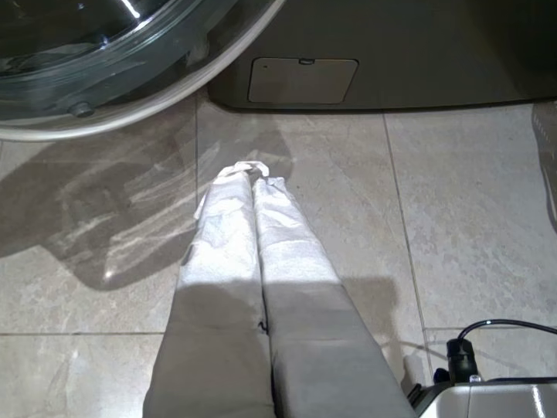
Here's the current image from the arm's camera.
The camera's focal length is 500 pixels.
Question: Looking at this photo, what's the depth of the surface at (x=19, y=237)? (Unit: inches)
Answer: It's about 28.5 in away.

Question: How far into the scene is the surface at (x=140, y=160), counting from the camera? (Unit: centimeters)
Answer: Roughly 80.9 cm.

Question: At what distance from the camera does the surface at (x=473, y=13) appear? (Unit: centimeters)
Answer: I'd estimate 71.9 cm.

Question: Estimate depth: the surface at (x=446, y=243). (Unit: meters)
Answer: Close to 0.827 m.

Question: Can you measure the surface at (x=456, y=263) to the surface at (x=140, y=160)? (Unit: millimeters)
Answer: Around 525 mm.

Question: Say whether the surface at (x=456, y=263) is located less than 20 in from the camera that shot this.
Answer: nope

